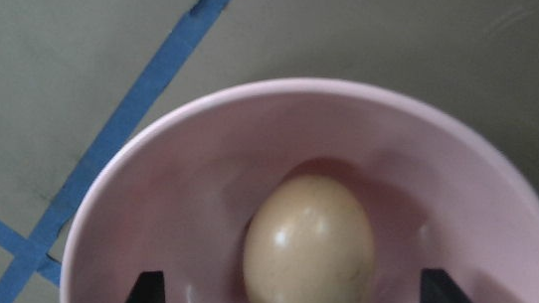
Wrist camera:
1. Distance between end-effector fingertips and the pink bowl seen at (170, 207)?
About 0.050m.
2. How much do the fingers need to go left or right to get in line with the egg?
It's 0.004m right.
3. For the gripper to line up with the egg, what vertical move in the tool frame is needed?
Go 0.019m up.
